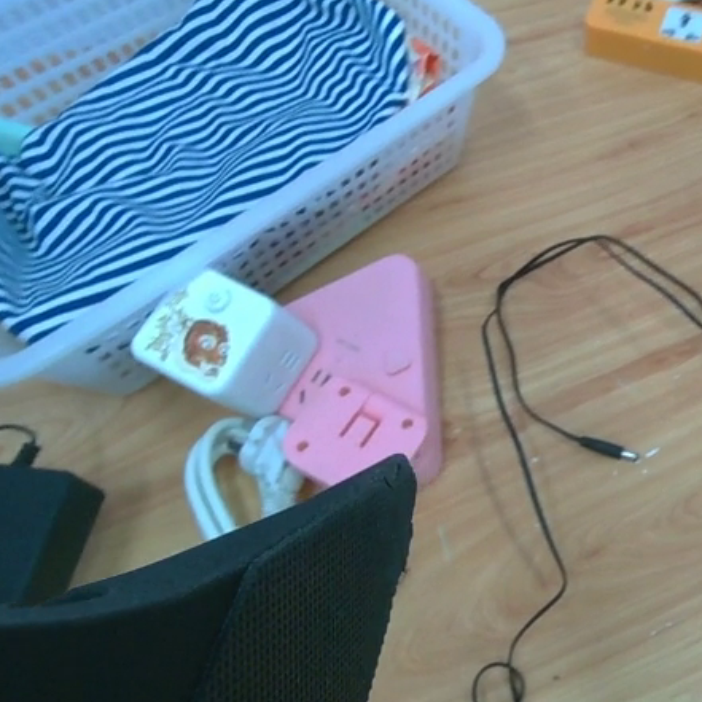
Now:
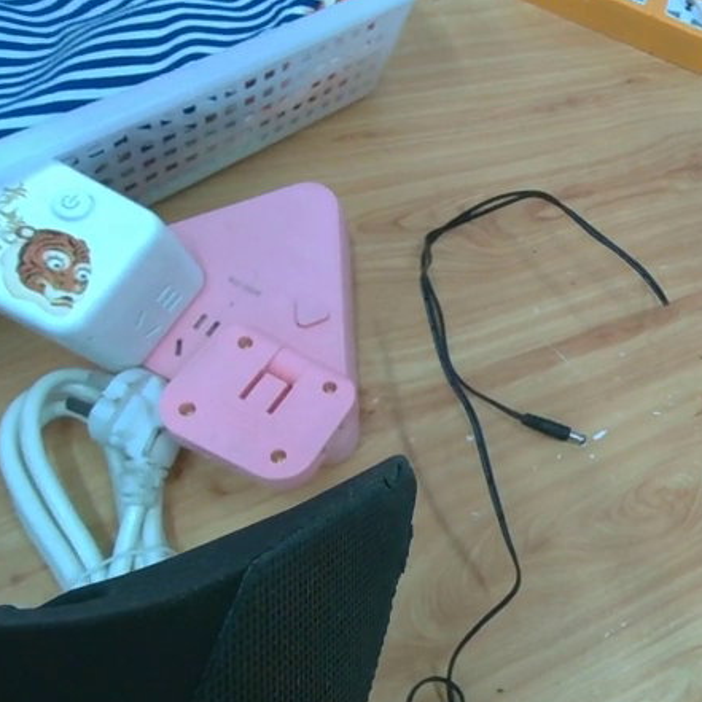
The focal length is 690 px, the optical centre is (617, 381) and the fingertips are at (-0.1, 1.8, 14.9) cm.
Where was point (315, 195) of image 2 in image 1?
[400, 264]
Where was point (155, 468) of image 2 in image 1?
[285, 492]
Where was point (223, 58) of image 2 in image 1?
[320, 170]
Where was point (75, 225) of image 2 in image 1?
[219, 315]
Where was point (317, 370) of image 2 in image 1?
[399, 409]
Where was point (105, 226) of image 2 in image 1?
[238, 314]
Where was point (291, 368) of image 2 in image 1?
[378, 409]
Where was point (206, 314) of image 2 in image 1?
[321, 369]
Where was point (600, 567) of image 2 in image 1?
[650, 572]
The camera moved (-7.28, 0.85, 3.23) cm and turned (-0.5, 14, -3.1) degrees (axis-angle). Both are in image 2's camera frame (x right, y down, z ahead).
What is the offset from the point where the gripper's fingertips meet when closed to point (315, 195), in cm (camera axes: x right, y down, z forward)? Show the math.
Same point in image 1: (400, 264)
Lens distortion: small
Corrected for the turn = (400, 264) rotated by (0.5, -14, 3.1) degrees = (202, 226)
Disparity in x = 202 - 315 = -113 px
Pixels from centre = 202 - 617 = -415 px
Depth = (focal length * move right - pixels from centre * move ahead) / disparity = (690 * (-7.28) - (-415) * 3.23) / (-113) = (-5023.2 - (-1340.45)) / (-113) = -3682.75 / (-113) = 32.6 cm
Right of the camera ≈ -14.4 cm
Down from the camera ≈ -8.9 cm
From the fingertips = (right, down, depth) - fingertips = (-14.4, -8.9, 32.6) - (-0.1, 1.8, 14.9) = (-14.3, -10.7, 17.7) cm
Between the fingers? no
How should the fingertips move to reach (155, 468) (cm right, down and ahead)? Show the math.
Same point in image 1: (285, 492)
Lens distortion: small
Corrected for the turn = (285, 492) rotated by (0.5, -14, 3.1) degrees = (38, 478)
Disparity in x = 38 - 155 = -117 px
Pixels from centre = 38 - 617 = -579 px
Depth = (focal length * move right - pixels from centre * move ahead) / disparity = (690 * (-7.28) - (-579) * 3.23) / (-117) = (-5023.2 - (-1870.17)) / (-117) = -3153.03 / (-117) = 26.9 cm
Right of the camera ≈ -18.3 cm
Down from the camera ≈ 3.5 cm
From the fingertips = (right, down, depth) - fingertips = (-18.3, 3.5, 26.9) - (-0.1, 1.8, 14.9) = (-18.2, 1.7, 12.0) cm
Between the fingers? no
